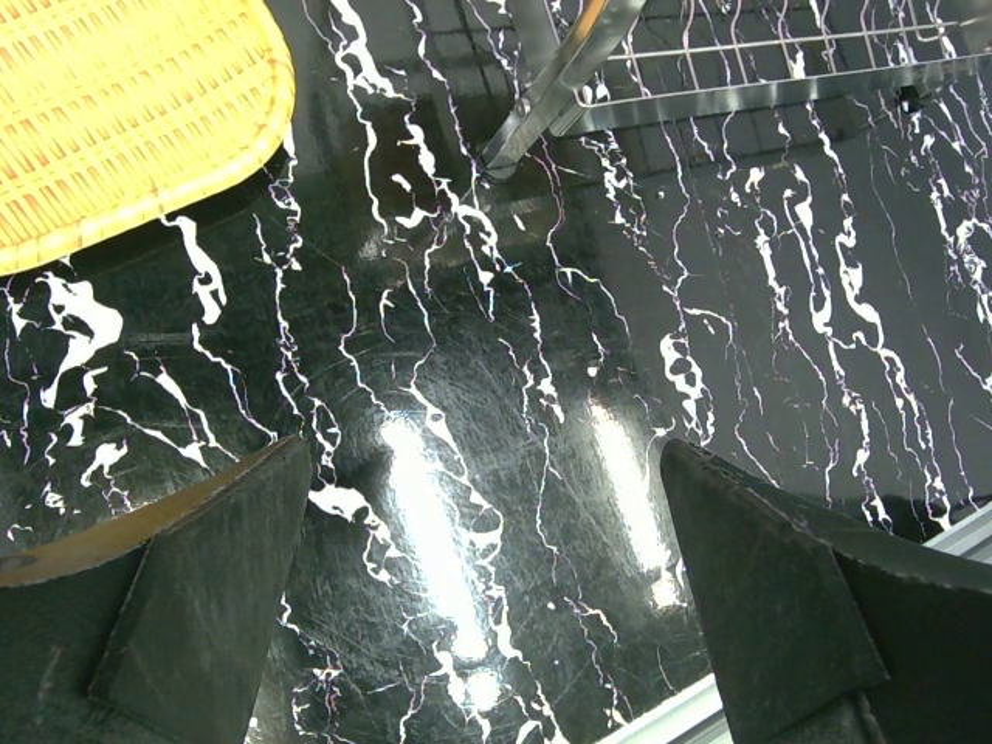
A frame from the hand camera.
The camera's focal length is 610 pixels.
TCP lateral offset to the dish rack near (x=670, y=58): 0.114 m right.
sideways alignment to the woven plate near (x=143, y=107): 0.161 m left.
distance from camera to the woven plate near (x=143, y=107): 0.272 m.
fingers to the dish rack near (x=670, y=58) forward along the approach axis: 0.338 m.
